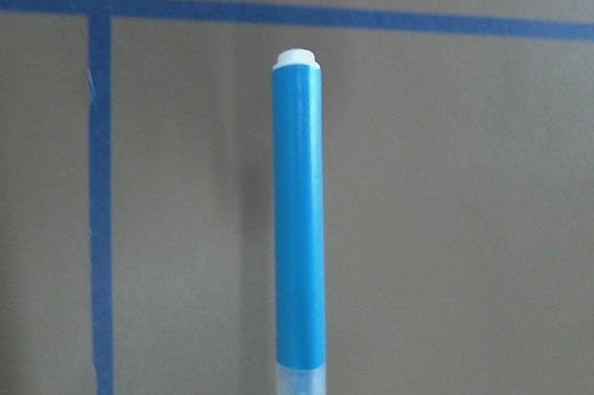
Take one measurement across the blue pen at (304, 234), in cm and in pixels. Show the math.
Real size ~ 1.4 cm
Edge pixels: (275, 235), (322, 234)
Size in the image = sqrt((322 - 275)**2 + (235 - 234)**2) = 47 px
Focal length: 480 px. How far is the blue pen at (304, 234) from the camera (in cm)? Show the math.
Depth = focal length * real size / size in the image = 480 * 1.4 / 47 = 14.3 cm
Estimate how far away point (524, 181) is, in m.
0.282
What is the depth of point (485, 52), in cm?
26.4
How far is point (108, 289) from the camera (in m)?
0.239
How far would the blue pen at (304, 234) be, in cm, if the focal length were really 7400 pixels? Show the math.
Depth = focal length * real size / size in the image = 7400 * 1.4 / 47 = 220.4 cm
